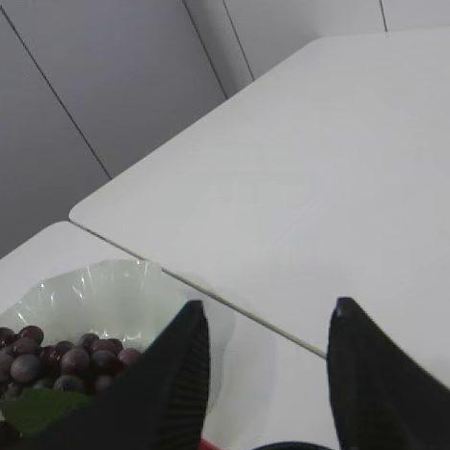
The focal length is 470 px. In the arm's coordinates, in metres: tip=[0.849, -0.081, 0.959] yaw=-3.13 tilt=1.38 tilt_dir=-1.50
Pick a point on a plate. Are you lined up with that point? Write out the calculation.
Plate: pixel (106, 294)
Spot straight below the gripper: below the picture
Error right in the picture ≈ -0.194 m
Error up in the picture ≈ 0.220 m
Picture right, in the arm's axes = (cos(yaw), sin(yaw)) = (cos(-3.13), sin(-3.13)) = (-1.000, -0.012)
Picture up, in the arm's axes = (-sin(yaw), cos(yaw)) = (0.012, -1.000)
Move = error right * picture right + error up * picture up = -0.194 * (-1.000, -0.012) + 0.220 * (0.012, -1.000) = (0.197, -0.218) m
New position = tip + move = (0.849, -0.081) + (0.197, -0.218) = (1.046, -0.299) m
Distance to move = sqrt(0.197^2 + (-0.218)^2) = 0.294 m
Lined up (within 0.02 m)? 0.294 >= 0.02, so no
